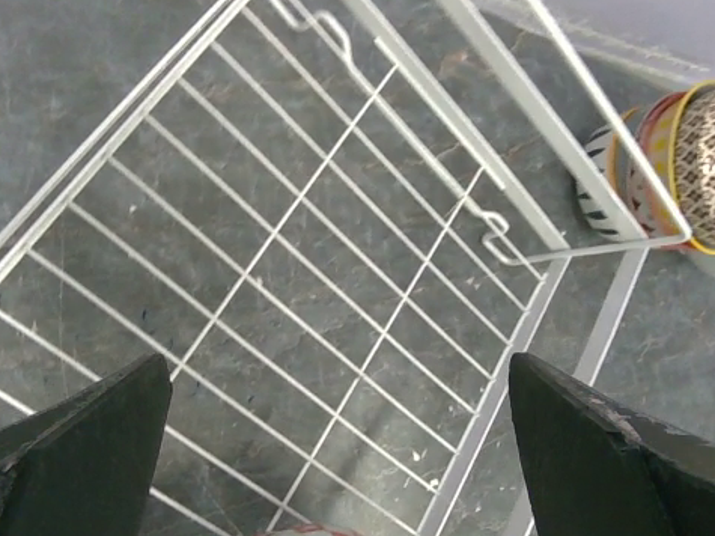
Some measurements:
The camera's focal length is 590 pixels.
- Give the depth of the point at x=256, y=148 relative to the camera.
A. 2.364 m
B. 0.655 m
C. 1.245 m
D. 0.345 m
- D
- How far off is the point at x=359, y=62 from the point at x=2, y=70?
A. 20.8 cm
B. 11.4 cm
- A
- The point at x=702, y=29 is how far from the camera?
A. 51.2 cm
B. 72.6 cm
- A
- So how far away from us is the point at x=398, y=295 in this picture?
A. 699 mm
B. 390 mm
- B
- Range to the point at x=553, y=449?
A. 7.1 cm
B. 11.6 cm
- B
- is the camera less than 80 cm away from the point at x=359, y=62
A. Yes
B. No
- A
